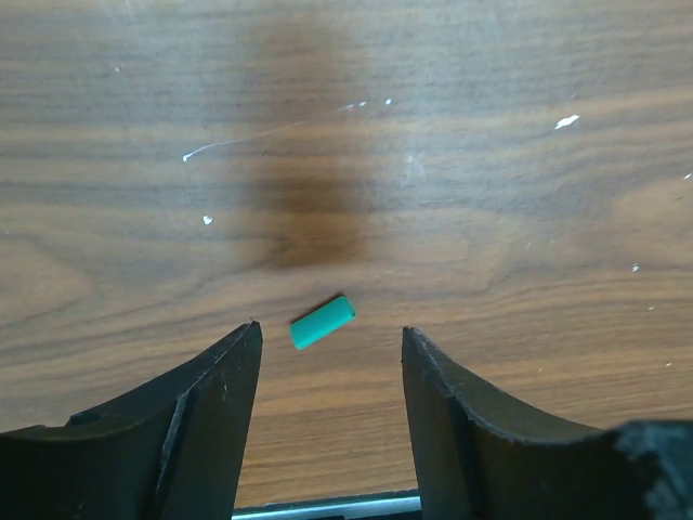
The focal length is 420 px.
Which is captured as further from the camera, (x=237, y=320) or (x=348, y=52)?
(x=237, y=320)

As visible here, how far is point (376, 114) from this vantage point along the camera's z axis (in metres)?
0.16

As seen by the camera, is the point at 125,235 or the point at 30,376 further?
the point at 30,376

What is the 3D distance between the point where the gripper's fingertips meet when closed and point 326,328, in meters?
0.05

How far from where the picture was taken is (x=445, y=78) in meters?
0.16

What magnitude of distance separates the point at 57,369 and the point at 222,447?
148 mm

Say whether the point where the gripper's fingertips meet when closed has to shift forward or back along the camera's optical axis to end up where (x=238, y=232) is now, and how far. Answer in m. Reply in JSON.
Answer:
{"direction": "forward", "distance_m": 0.029}

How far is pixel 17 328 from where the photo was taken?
189 millimetres

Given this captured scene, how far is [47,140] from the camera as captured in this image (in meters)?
0.15

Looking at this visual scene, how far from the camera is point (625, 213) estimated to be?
19.0 centimetres

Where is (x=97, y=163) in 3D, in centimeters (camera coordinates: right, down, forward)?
(-9.7, -3.8, 15.8)

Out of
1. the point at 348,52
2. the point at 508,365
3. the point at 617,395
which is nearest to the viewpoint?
the point at 348,52

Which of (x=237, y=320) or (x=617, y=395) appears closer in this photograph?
(x=237, y=320)

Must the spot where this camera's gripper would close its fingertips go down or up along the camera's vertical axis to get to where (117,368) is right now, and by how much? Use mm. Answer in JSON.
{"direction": "down", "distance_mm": 27}

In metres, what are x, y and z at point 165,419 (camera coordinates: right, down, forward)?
(-0.032, 0.027, 0.071)

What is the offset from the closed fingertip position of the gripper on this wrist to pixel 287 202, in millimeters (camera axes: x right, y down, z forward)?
(-19, -49, 24)

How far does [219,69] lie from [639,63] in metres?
0.16

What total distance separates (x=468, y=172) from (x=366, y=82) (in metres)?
0.06

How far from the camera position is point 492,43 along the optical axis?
0.15m

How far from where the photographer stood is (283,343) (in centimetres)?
20.6

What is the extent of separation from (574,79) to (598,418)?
20.2 cm

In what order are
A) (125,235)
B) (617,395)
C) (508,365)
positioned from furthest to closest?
(617,395)
(508,365)
(125,235)

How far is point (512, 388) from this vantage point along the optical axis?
236mm

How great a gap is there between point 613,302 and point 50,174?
0.853 feet

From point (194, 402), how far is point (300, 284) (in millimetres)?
110

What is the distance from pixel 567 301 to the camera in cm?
21.1

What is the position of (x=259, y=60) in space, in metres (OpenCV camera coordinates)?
(-0.033, -0.071, 0.147)
